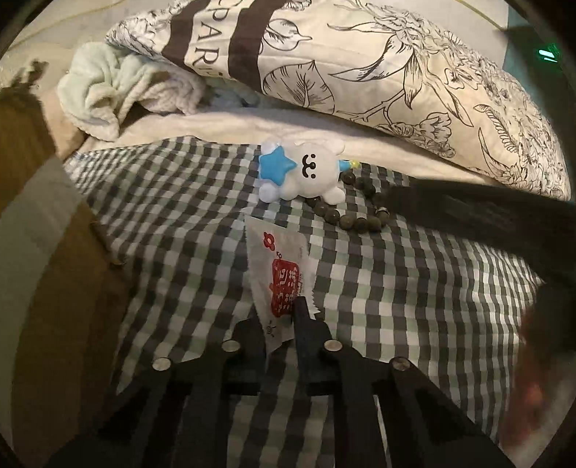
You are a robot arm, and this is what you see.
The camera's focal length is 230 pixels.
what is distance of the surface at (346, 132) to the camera 0.288 m.
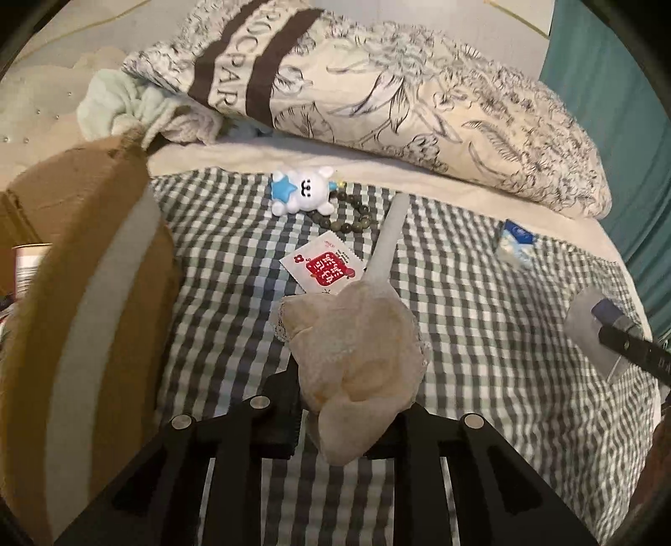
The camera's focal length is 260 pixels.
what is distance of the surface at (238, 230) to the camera 0.258 m.
